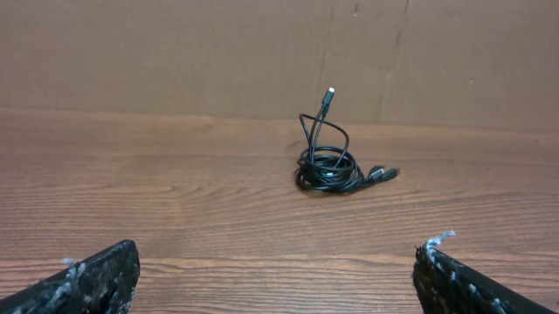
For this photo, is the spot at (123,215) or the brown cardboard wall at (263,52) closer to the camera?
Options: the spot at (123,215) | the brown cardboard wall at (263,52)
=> the spot at (123,215)
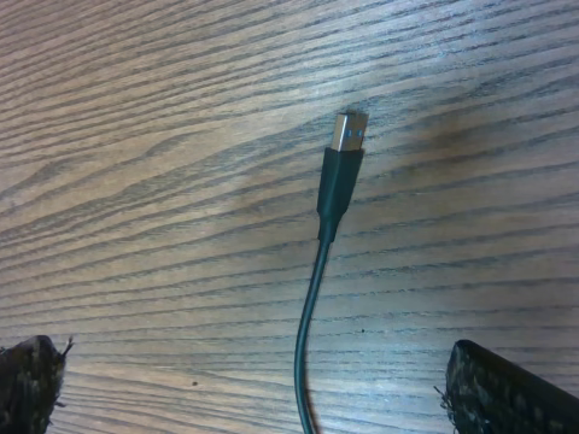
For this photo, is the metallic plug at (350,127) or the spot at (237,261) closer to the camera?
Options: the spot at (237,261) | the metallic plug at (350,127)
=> the metallic plug at (350,127)
